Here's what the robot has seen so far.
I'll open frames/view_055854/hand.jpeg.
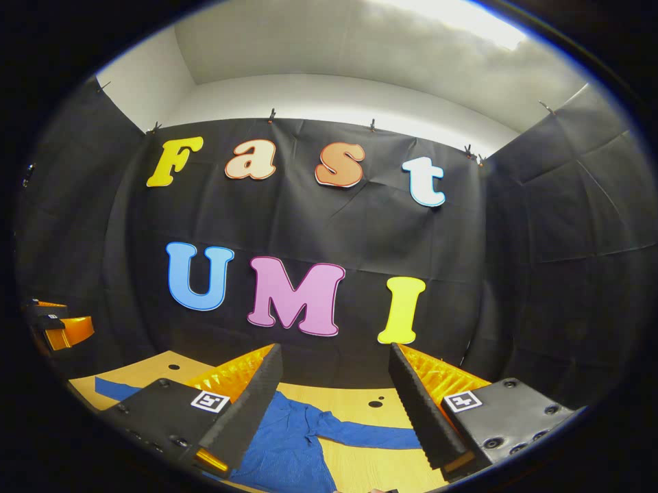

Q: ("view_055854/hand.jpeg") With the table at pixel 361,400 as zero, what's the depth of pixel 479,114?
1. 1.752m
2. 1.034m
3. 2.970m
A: 2
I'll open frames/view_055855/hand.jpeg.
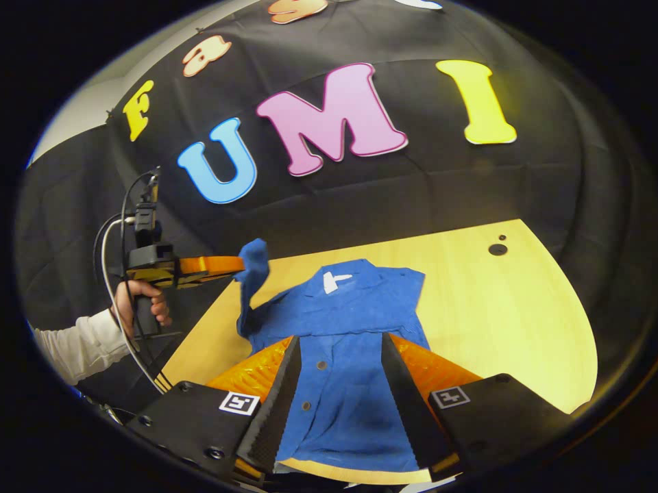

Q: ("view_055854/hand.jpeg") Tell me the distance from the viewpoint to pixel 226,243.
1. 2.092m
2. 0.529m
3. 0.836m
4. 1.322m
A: 3
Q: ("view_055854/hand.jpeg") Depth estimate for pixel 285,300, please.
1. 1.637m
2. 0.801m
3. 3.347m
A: 2
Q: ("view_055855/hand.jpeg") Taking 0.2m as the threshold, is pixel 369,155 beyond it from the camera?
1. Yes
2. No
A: 1
